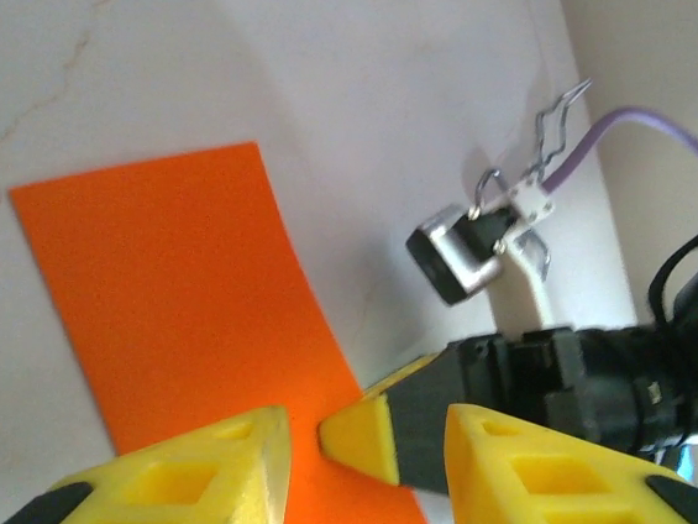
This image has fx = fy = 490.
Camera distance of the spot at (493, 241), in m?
Roughly 0.213 m.
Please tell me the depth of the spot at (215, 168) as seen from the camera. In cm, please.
About 20.3 cm.
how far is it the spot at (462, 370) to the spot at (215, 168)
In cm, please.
13.2 cm or so.
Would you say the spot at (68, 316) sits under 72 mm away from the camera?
No
